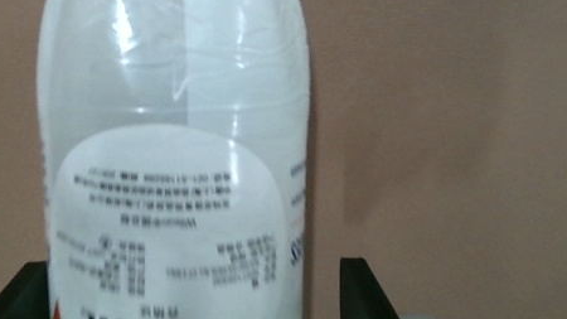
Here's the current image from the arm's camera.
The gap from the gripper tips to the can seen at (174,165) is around 0.060 m.
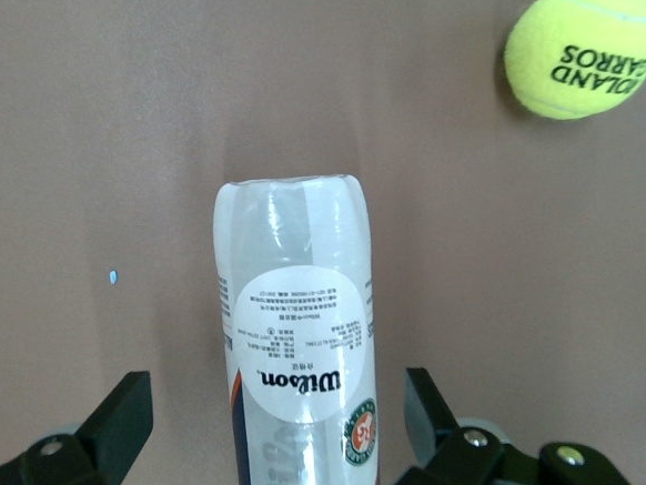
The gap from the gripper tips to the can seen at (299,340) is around 0.019 m.
